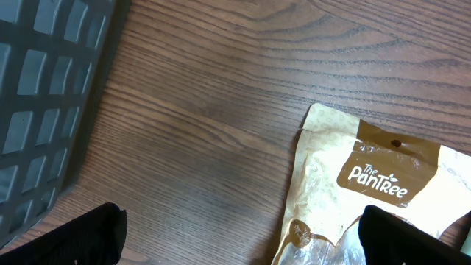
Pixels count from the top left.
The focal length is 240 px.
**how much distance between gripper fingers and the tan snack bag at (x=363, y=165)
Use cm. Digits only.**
15.5

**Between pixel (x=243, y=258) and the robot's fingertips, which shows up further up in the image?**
the robot's fingertips

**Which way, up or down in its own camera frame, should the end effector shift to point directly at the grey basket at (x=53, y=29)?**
up

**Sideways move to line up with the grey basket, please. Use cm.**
left: 10.8

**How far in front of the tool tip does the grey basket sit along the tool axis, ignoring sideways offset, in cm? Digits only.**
8.2

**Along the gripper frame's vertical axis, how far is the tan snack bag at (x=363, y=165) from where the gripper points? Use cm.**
down: 4.3

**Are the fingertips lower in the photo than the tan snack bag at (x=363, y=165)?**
yes

